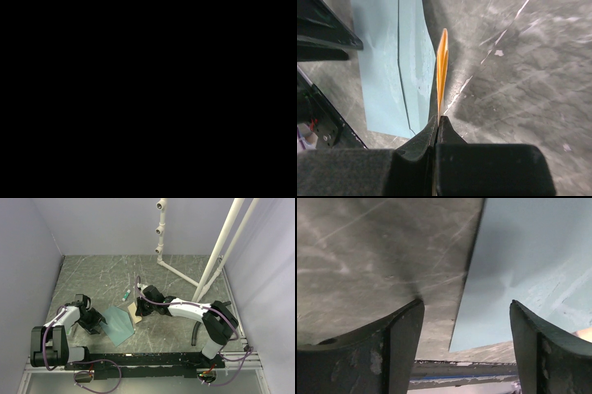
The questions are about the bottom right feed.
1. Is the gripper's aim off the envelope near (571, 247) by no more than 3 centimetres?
No
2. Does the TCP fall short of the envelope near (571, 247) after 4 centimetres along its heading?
No
